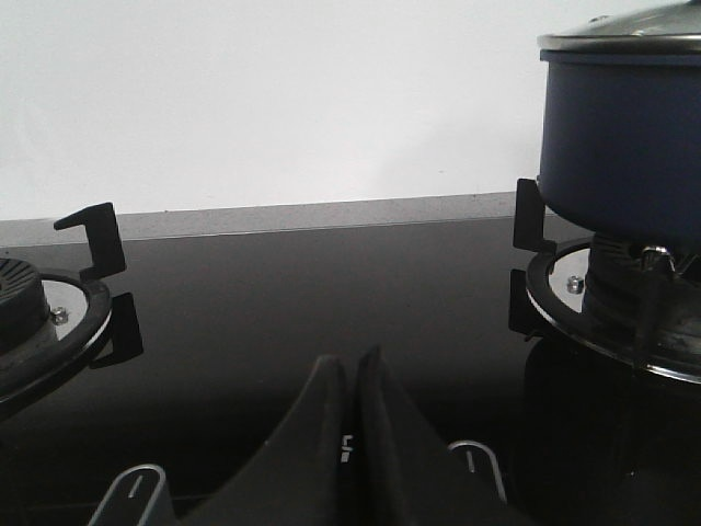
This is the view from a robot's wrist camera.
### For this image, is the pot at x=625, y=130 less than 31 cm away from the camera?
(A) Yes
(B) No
(A) Yes

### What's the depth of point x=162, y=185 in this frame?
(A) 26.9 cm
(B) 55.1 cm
(B) 55.1 cm

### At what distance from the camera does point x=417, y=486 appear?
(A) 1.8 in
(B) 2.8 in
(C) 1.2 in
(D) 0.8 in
(B) 2.8 in

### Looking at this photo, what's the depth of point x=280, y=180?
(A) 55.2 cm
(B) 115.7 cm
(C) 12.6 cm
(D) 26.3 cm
(A) 55.2 cm

